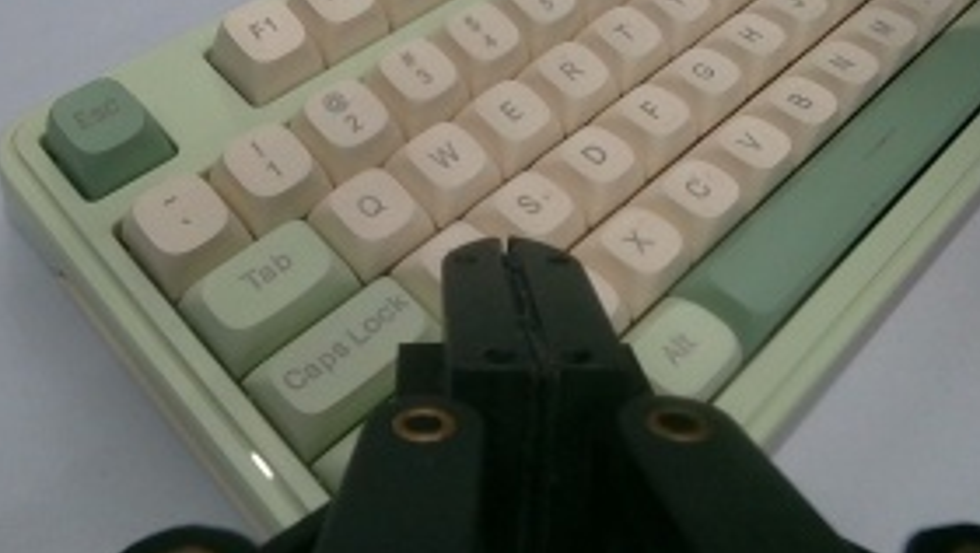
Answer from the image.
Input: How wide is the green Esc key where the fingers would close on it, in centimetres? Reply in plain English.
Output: Side to side, the width of the green Esc key is about 2 centimeters.
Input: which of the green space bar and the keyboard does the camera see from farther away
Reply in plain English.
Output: For the green space bar versus the keyboard, the deeper object is the keyboard.
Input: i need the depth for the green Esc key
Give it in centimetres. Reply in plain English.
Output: The green Esc key appears at a camera distance of 14 centimeters.
